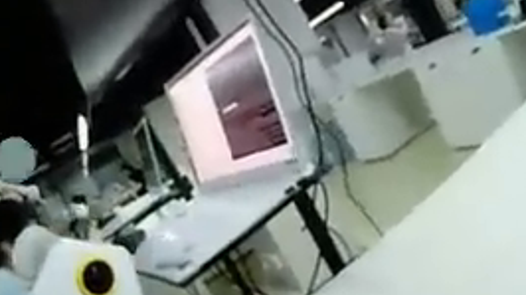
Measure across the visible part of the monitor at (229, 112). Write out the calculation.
Physical span ≈ 22.9 cm
Opposite edges: (208, 50), (251, 175)
Span in pixels = √((251 − 208)² + (175 − 50)²) = 132 px
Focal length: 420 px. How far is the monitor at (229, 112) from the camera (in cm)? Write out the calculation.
Depth = focal length × physical span ÷ span in pixels = 420 × 22.9 ÷ 132 = 72.9 cm
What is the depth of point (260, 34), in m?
0.59
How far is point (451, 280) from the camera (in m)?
0.40
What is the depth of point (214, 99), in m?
0.73
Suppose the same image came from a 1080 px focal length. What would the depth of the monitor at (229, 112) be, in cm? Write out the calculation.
Depth = focal length × physical span ÷ span in pixels = 1080 × 22.9 ÷ 132 = 187.4 cm
